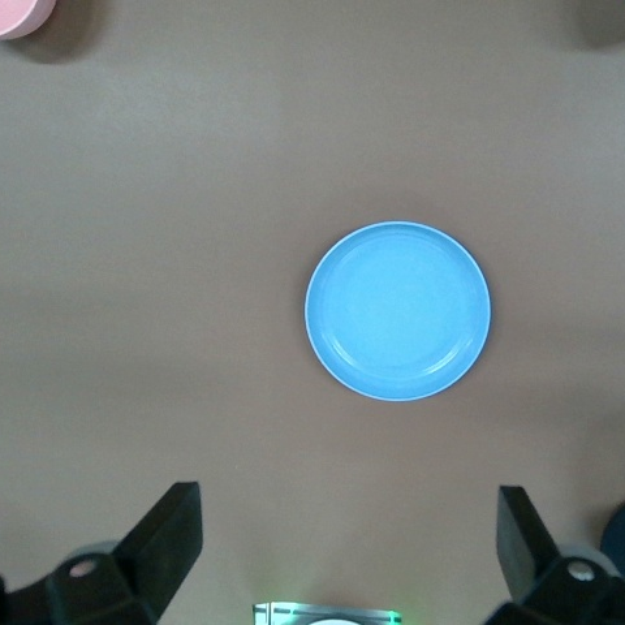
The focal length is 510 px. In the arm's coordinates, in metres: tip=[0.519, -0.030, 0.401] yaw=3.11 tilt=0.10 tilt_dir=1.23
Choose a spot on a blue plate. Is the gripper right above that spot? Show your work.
Blue plate: at (397, 298)
Going straight down, the gripper lands at: (385, 291)
Gap right in the image ≈ 0.014 m
Gap up in the image ≈ -0.008 m
Image right, in the arm's axes = (cos(yaw), sin(yaw)) = (cos(3.11), sin(3.11)) = (-1.000, 0.032)
Image up, in the arm's axes = (-sin(yaw), cos(yaw)) = (-0.032, -1.000)
Move = gap right × image right + gap up × image up = 0.014 × (-1.000, 0.032) + (-0.008) × (-0.032, -1.000) = (-0.014, 0.008) m
Goal = tip + move = (0.519, -0.030) + (-0.014, 0.008) = (0.505, -0.022) m
Distance to move = √((-0.014)² + 0.008²) = 0.016 m
Lined up (within 0.02 m)? 0.016 < 0.02, so yes
